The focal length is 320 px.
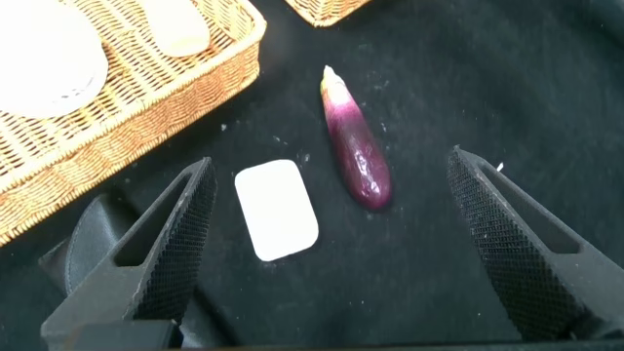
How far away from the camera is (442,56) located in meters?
0.421

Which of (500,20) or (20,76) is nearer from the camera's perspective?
(20,76)

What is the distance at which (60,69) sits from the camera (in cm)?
26.9

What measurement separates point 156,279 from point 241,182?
0.699 ft

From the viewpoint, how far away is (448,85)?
0.404 metres

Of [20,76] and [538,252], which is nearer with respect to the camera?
[538,252]

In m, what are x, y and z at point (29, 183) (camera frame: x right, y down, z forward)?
(-0.195, 0.007, 0.220)

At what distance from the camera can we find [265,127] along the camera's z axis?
0.331 metres

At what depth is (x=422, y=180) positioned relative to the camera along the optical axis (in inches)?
13.59

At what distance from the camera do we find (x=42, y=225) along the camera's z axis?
25.7 cm

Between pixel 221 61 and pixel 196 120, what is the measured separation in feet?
0.237

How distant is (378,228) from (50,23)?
1.138 ft

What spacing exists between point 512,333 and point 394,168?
19.7 cm

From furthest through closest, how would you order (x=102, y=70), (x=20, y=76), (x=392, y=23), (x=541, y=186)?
(x=392, y=23)
(x=541, y=186)
(x=102, y=70)
(x=20, y=76)

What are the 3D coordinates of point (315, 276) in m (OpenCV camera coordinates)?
(0.009, 0.093, 0.286)

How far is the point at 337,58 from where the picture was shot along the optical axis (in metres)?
0.384

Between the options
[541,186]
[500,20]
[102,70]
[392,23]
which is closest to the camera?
[102,70]

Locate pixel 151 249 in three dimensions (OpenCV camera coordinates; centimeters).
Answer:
(-3.8, 1.9, 7.8)

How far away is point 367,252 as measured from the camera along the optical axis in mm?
304

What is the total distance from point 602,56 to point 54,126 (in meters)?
0.733

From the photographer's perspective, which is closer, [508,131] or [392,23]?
[508,131]

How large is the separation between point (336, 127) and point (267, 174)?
85 mm

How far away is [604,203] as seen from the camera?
0.383 metres
